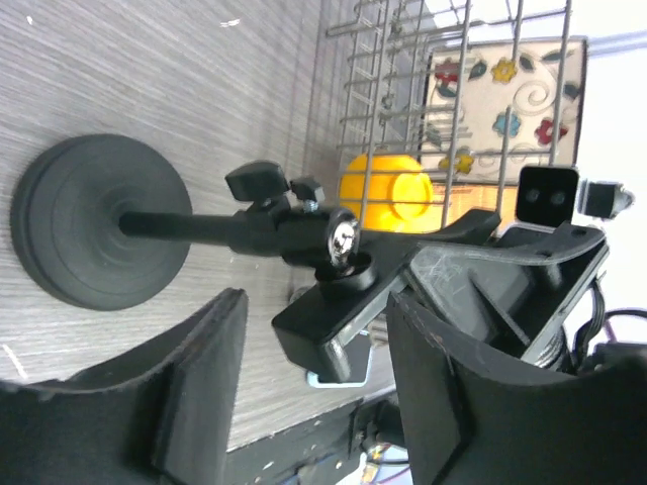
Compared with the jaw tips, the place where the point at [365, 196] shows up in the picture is higher.
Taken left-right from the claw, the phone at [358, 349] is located 5.2 cm right.
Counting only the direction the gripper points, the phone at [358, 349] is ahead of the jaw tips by 16.0 cm.
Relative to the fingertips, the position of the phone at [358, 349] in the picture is lower.
